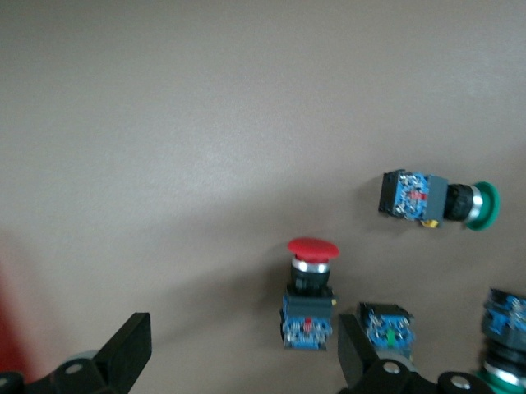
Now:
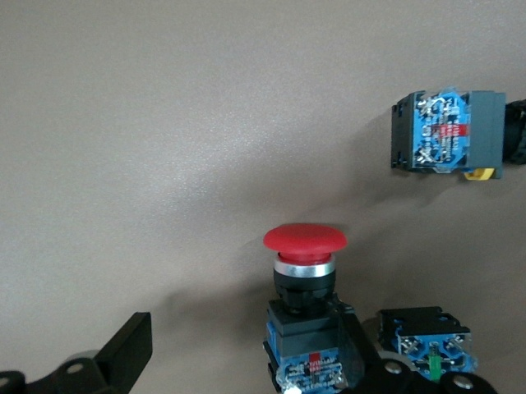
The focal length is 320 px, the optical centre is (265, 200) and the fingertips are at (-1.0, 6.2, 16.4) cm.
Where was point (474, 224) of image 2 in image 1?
[423, 253]
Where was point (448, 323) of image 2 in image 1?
[401, 312]
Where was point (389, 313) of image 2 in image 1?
[365, 304]
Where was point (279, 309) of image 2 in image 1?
[291, 289]
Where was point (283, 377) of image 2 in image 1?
[287, 328]
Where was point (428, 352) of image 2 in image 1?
[387, 328]
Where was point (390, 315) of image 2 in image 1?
[366, 305]
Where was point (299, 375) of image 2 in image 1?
[296, 330]
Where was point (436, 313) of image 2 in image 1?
[394, 307]
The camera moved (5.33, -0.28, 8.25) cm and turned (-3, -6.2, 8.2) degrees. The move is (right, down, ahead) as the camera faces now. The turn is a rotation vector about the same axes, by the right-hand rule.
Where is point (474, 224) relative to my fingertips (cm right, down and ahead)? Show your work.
Same point in image 1: (423, 253)
Lens distortion: small
Without the rotation = (423, 253) rotated by (3, 6.2, -8.2) degrees = (473, 212)
Parallax in y = 212 − 224 = -12 px
Pixels from centre = 212 − 200 = 12 px
Depth = (focal length × move down − pixels from centre × move ahead) / parallax = (320 × (-0.28) − 12 × 8.25) / (-12) = (-89.6 − 99) / (-12) = -188.6 / (-12) = 15.7 cm
Right of the camera ≈ 10.4 cm
Down from the camera ≈ 1.2 cm
Offset = (right, down, depth) − fingertips = (10.4, 1.2, 15.7) − (-1.0, 6.2, 16.4) = (11.4, -5.0, -0.7) cm
Between the fingers? no
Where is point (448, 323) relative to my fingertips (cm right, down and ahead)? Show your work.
Same point in image 1: (401, 312)
Lens distortion: small
Without the rotation = (401, 312) rotated by (3, 6.2, -8.2) degrees = (456, 276)
Parallax in y = 276 − 323 = -47 px
Pixels from centre = 276 − 200 = 76 px
Depth = (focal length × move down − pixels from centre × move ahead) / parallax = (320 × (-0.28) − 76 × 8.25) / (-47) = (-89.6 − 627) / (-47) = -716.6 / (-47) = 15.2 cm
Right of the camera ≈ 8.8 cm
Down from the camera ≈ 6.0 cm
Offset = (right, down, depth) − fingertips = (8.8, 6.0, 15.2) − (-1.0, 6.2, 16.4) = (9.8, -0.2, -1.2) cm
Between the fingers? no
